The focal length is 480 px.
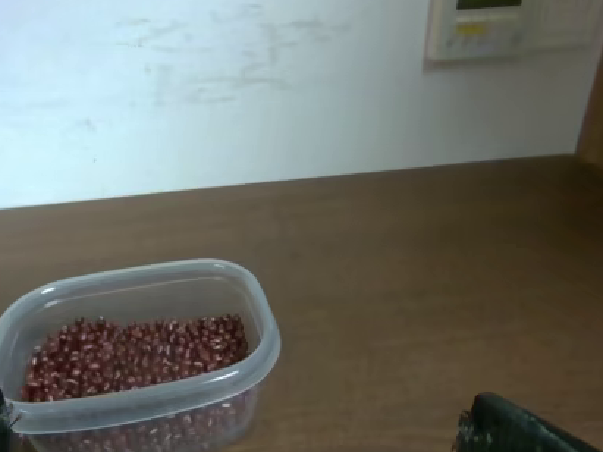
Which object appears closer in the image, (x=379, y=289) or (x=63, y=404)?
(x=63, y=404)

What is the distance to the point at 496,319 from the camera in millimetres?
394

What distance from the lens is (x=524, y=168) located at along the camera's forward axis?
680 mm

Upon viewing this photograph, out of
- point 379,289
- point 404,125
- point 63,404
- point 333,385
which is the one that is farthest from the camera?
point 404,125

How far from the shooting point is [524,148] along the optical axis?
27.82 inches

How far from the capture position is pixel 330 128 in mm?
620

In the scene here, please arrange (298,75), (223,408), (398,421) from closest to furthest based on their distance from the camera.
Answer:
1. (223,408)
2. (398,421)
3. (298,75)

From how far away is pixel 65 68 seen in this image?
50.8 cm

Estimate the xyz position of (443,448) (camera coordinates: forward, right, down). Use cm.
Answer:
(28.6, 8.2, 13.0)

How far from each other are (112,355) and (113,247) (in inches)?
8.51

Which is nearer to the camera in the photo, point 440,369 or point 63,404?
point 63,404

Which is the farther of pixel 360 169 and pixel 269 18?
pixel 360 169

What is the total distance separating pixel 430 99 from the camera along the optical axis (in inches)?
25.00

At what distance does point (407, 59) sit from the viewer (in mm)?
604

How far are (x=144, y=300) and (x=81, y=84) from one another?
1.083 ft

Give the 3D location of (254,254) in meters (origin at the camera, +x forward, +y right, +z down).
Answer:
(0.473, -0.048, 0.029)

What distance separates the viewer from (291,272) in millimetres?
447

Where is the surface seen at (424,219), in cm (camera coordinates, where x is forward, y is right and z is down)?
(54.5, 13.3, -0.7)

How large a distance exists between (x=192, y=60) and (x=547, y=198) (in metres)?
0.44

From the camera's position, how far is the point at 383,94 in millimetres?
617

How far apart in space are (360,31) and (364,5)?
2.8 centimetres

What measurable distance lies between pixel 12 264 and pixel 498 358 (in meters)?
0.44
